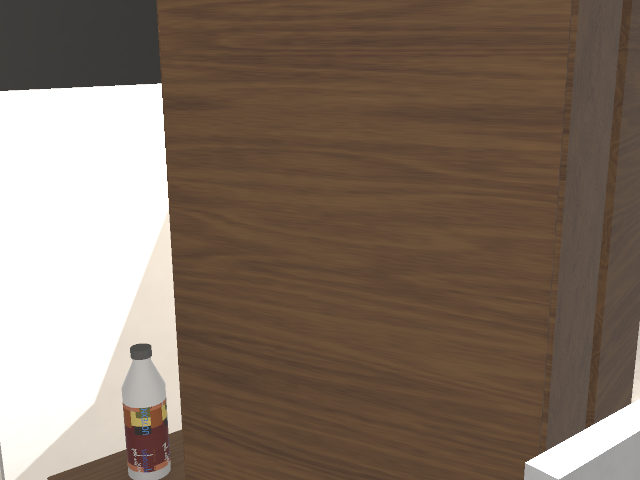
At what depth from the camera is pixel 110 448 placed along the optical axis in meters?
1.406

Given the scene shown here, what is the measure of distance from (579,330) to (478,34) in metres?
0.334

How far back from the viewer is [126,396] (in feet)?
3.548

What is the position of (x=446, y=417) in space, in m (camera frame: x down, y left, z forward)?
(0.170, -0.121, 0.734)

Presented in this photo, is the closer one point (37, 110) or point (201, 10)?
point (201, 10)

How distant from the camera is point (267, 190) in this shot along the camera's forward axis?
0.774m

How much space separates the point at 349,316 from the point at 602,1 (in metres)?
0.374

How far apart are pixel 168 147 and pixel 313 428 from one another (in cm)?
33.8

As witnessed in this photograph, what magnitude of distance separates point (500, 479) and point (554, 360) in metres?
0.130

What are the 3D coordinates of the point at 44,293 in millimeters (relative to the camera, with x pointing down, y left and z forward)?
(89, 457, 1270)

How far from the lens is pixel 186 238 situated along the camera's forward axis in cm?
84.0

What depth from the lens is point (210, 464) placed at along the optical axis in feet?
2.956

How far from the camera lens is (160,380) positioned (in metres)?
1.097

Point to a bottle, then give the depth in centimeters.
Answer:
(145, 417), 108.3 centimeters

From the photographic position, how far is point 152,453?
110.0 centimetres

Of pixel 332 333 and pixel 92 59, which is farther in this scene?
pixel 92 59

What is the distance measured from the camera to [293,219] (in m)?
0.766

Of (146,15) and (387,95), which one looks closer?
(387,95)
